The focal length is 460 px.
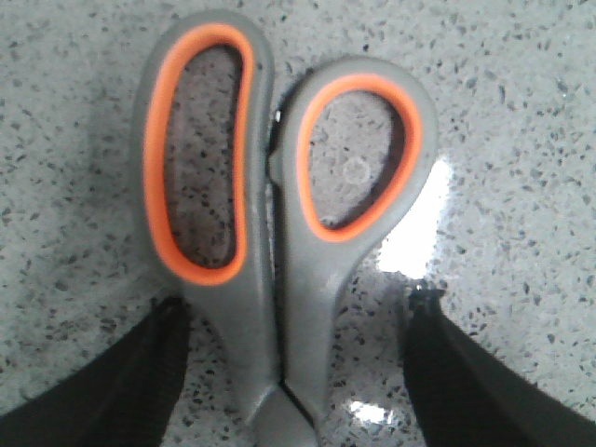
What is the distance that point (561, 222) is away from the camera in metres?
0.126

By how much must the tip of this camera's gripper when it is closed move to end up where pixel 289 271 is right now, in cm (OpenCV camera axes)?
(-0.2, -1.6, 0.1)

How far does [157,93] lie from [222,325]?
0.061 m

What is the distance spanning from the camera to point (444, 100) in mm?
125

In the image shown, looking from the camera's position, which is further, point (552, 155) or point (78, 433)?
point (552, 155)

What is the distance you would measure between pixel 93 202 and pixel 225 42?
2.14 inches

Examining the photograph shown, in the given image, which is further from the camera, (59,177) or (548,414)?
(59,177)

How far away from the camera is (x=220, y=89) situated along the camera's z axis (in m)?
0.123

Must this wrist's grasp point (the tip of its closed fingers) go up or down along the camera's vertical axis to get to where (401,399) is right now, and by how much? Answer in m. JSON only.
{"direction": "down", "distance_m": 0.020}

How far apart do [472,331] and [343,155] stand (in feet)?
0.195

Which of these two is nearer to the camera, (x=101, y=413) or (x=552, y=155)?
(x=101, y=413)

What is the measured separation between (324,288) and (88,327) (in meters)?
0.064

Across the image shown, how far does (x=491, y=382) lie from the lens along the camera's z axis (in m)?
0.080

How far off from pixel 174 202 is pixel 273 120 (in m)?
0.034

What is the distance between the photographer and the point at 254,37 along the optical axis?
0.376ft

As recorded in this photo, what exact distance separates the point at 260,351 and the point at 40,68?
93mm

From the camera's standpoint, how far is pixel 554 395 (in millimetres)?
127

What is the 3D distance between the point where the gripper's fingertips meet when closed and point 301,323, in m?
0.004

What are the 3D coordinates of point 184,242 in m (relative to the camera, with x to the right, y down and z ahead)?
(-0.031, 0.010, 0.124)

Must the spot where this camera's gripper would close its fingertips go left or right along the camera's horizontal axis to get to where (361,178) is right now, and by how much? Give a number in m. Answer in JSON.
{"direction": "right", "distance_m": 0.018}

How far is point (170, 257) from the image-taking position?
116 mm

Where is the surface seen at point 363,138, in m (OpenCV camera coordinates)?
(0.018, -0.018, 0.125)

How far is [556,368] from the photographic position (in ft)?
0.415

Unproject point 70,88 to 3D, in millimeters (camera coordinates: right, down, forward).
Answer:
(-60, -30, 121)

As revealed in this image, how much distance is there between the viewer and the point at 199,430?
0.125 metres
